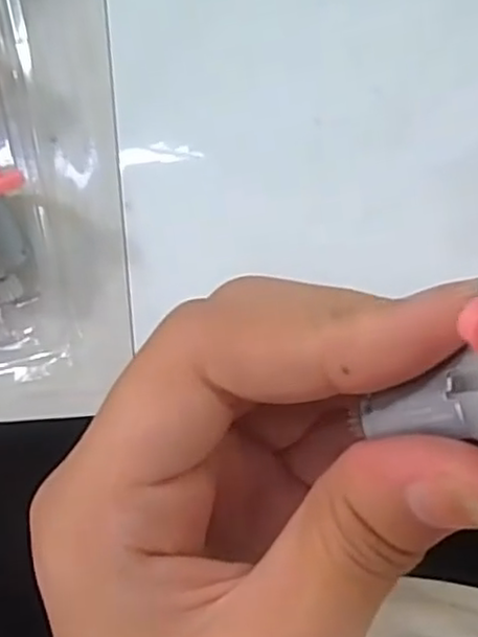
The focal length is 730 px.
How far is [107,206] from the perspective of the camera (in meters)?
0.185

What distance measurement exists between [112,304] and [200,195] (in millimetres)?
36

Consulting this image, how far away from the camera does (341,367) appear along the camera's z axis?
106 mm

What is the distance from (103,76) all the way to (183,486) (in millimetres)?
115

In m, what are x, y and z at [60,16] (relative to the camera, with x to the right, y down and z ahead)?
(-0.045, -0.075, 0.186)

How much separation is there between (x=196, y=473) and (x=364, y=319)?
3.9 centimetres

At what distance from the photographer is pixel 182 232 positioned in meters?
0.187

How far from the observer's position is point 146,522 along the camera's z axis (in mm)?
112

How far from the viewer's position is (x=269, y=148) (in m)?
0.186

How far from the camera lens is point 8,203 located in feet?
0.561

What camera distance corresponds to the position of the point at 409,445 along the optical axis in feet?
0.351

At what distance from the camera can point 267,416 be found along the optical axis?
14.1cm

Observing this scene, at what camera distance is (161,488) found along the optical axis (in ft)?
0.371

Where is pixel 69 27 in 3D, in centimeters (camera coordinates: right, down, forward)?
(-4.3, -7.3, 18.6)

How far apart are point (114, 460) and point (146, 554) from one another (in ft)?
0.052

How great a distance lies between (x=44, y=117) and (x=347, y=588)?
0.136m

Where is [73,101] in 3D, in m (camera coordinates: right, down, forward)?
(-0.042, -0.054, 0.186)

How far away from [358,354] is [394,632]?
0.790ft
